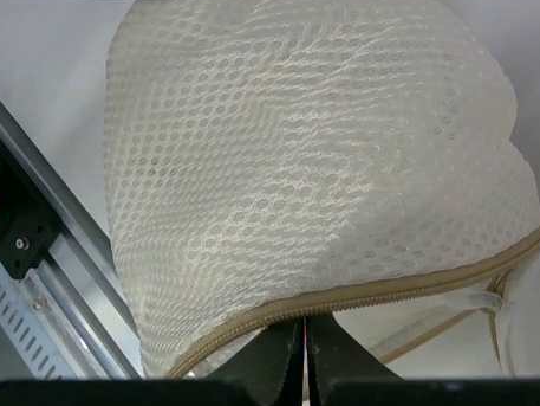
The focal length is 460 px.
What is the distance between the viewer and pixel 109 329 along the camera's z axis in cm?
37.1

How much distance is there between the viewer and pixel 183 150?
15.3cm

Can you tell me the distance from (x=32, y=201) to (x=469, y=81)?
381 mm

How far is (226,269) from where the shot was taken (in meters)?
0.125

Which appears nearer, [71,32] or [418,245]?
[418,245]

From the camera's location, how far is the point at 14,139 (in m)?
0.444

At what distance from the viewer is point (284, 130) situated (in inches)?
5.33

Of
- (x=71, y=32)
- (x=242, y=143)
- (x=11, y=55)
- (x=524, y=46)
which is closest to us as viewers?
(x=242, y=143)

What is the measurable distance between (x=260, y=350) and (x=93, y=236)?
12.92 inches

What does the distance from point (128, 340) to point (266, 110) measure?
0.280 m

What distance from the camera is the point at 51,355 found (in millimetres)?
398

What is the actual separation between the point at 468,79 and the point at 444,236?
0.160 feet

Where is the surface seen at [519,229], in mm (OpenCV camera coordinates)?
(77, 8, 136)

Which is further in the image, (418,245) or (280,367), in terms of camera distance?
(418,245)

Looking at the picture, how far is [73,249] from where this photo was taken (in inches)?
15.65

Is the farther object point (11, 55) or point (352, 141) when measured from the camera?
point (11, 55)

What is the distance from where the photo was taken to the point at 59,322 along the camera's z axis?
395 mm

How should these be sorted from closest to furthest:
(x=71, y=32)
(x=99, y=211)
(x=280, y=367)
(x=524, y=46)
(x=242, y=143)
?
(x=280, y=367), (x=242, y=143), (x=524, y=46), (x=99, y=211), (x=71, y=32)

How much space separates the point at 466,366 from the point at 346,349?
0.188 m

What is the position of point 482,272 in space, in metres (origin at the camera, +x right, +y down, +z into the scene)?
(0.059, 0.019, 0.122)

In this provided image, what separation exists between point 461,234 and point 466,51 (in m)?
0.057

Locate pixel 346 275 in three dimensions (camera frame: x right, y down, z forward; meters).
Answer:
(0.019, 0.018, 0.110)

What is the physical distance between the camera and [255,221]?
4.98 inches
